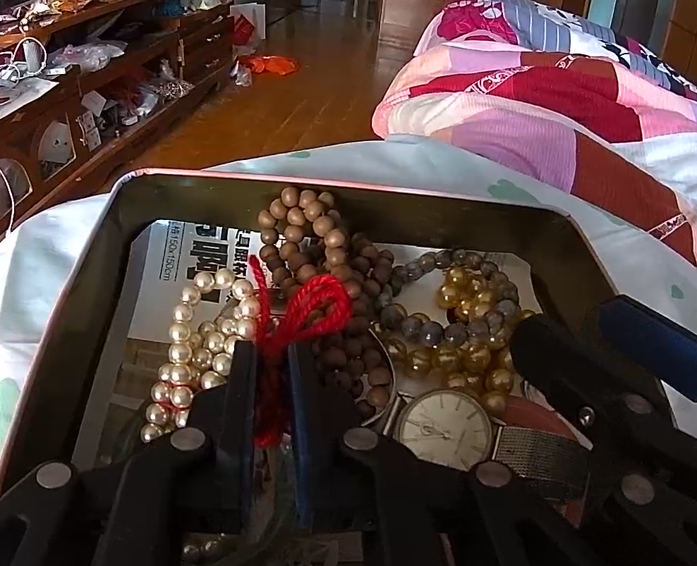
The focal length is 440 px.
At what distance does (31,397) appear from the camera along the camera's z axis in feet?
0.282

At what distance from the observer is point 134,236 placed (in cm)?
16.5

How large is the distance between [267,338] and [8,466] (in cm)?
8.1

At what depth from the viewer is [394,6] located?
8.010 ft

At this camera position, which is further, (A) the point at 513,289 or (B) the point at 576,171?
(B) the point at 576,171

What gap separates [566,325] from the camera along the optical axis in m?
0.185

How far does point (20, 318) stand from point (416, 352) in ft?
0.509

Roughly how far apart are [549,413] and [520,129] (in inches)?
14.89

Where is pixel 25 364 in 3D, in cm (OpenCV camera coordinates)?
(-11.8, 3.4, 12.8)

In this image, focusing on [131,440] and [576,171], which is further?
[576,171]

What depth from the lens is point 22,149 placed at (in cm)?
78.2

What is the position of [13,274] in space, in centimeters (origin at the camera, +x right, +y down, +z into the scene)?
(-14.6, 0.0, 15.0)

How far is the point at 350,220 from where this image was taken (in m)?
0.180

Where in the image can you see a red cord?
(274, 391)

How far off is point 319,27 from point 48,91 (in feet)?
8.420

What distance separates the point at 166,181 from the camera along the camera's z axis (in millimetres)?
153

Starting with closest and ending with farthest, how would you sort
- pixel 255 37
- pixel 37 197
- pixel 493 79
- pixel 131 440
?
pixel 131 440 < pixel 493 79 < pixel 37 197 < pixel 255 37

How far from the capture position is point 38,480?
0.057 meters
